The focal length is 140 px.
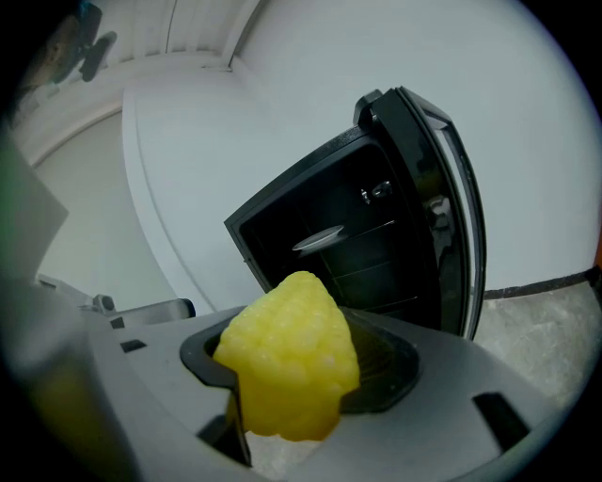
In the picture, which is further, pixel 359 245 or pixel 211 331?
pixel 359 245

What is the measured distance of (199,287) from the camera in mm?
559

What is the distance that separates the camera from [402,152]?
132mm

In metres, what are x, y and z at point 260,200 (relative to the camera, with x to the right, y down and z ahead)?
(-0.081, -0.075, 0.266)

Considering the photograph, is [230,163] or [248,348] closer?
[248,348]

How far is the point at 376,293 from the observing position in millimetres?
568

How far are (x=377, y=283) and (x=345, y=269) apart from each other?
0.152m

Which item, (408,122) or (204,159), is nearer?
(408,122)

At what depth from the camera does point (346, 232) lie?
1.209 feet

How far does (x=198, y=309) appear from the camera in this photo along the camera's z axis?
53.4 cm

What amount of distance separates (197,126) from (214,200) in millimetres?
481

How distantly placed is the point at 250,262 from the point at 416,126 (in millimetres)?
375

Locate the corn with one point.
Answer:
(293, 362)

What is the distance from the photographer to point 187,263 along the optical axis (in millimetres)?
548

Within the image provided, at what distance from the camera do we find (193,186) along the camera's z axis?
600 millimetres

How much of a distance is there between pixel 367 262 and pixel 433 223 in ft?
1.390

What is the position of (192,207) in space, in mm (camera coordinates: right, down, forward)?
(-538, -153, 591)

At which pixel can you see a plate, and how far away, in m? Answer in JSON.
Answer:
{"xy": [317, 240], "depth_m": 0.401}

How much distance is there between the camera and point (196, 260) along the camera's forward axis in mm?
572
